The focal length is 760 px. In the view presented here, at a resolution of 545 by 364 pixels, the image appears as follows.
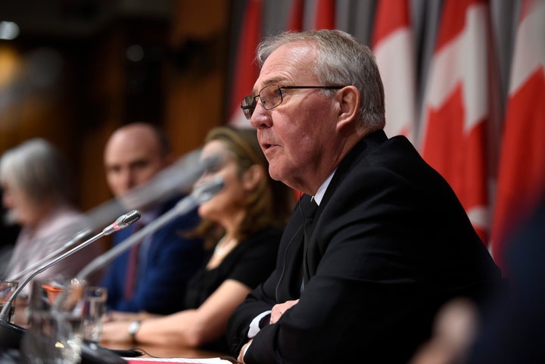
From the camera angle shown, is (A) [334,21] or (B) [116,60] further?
(B) [116,60]

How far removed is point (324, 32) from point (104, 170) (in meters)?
6.39

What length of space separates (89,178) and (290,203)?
19.3 ft

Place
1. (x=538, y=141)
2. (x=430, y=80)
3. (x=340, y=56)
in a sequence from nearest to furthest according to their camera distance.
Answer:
1. (x=340, y=56)
2. (x=538, y=141)
3. (x=430, y=80)

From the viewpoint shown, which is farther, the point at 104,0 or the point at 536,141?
the point at 104,0

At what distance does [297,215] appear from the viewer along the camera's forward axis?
207 centimetres

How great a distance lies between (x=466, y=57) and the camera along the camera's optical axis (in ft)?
9.30

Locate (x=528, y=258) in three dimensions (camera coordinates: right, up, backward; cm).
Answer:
(27, -8, -82)

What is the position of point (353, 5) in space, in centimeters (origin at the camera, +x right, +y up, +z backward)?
(40, 87, -377)

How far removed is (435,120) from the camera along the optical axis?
2.91 metres

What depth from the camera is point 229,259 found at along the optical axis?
2.73 meters

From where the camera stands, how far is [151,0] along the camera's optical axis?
7.40 m

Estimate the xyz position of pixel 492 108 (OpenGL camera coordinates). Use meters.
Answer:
(0.82, 0.27, -2.83)

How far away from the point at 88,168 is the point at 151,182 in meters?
4.79

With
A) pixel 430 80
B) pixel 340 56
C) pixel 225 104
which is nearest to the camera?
pixel 340 56

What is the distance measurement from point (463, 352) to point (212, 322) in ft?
5.77

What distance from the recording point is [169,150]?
4098mm

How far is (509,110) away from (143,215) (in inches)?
75.0

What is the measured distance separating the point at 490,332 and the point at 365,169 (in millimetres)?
816

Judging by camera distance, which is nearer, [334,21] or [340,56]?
[340,56]

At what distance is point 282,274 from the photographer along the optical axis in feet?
6.50

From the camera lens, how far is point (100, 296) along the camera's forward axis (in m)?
2.29

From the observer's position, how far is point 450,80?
291 centimetres
